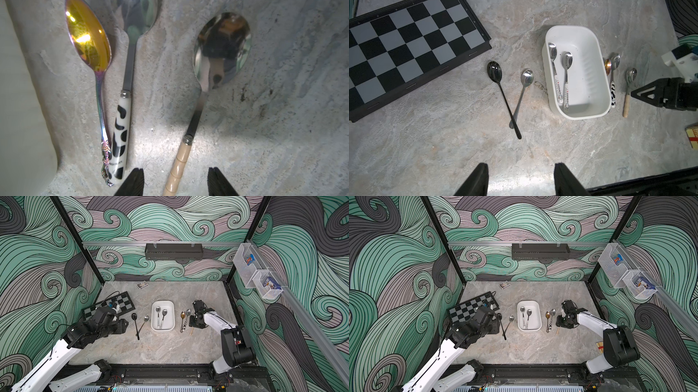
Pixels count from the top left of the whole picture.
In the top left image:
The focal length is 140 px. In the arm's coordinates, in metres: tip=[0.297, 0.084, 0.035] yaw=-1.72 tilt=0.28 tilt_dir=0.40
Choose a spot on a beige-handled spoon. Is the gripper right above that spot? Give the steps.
Beige-handled spoon: pixel (180, 162)
Spot straight below the gripper: (176, 153)
Offset right in the picture ≈ 0.004 m
Offset up in the picture ≈ -0.007 m
Picture right, in the arm's axes = (cos(yaw), sin(yaw)) = (cos(-1.72), sin(-1.72)) = (-0.149, -0.989)
Picture up, in the arm's axes = (-sin(yaw), cos(yaw)) = (0.989, -0.149)
Move = offset right × picture right + offset up × picture up = 0.004 × (-0.149, -0.989) + (-0.007) × (0.989, -0.149) = (-0.008, -0.003) m
New position = tip + move = (0.297, 0.084) + (-0.008, -0.003) = (0.289, 0.081) m
Length of the move = √((-0.008)² + (-0.003)²) = 0.009 m
Lined up (within 0.02 m)? 0.009 < 0.02, so yes
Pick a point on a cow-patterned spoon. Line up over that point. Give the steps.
Cow-patterned spoon: pixel (121, 124)
Spot straight below the gripper: (176, 153)
Offset right in the picture ≈ -0.048 m
Offset up in the picture ≈ 0.022 m
Picture right, in the arm's axes = (cos(yaw), sin(yaw)) = (cos(-1.72), sin(-1.72)) = (-0.149, -0.989)
Picture up, in the arm's axes = (-sin(yaw), cos(yaw)) = (0.989, -0.149)
Move = offset right × picture right + offset up × picture up = -0.048 × (-0.149, -0.989) + 0.022 × (0.989, -0.149) = (0.029, 0.044) m
New position = tip + move = (0.297, 0.084) + (0.029, 0.044) = (0.326, 0.128) m
Length of the move = √(0.029² + 0.044²) = 0.053 m
Already lined up (within 0.02 m)? 0.053 ≥ 0.02, so no
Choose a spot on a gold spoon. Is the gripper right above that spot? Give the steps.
Gold spoon: pixel (88, 36)
Spot straight below the gripper: (176, 153)
Offset right in the picture ≈ -0.064 m
Offset up in the picture ≈ 0.088 m
Picture right, in the arm's axes = (cos(yaw), sin(yaw)) = (cos(-1.72), sin(-1.72)) = (-0.149, -0.989)
Picture up, in the arm's axes = (-sin(yaw), cos(yaw)) = (0.989, -0.149)
Move = offset right × picture right + offset up × picture up = -0.064 × (-0.149, -0.989) + 0.088 × (0.989, -0.149) = (0.097, 0.050) m
New position = tip + move = (0.297, 0.084) + (0.097, 0.050) = (0.394, 0.134) m
Length of the move = √(0.097² + 0.050²) = 0.109 m
Lined up (within 0.02 m)? 0.109 ≥ 0.02, so no
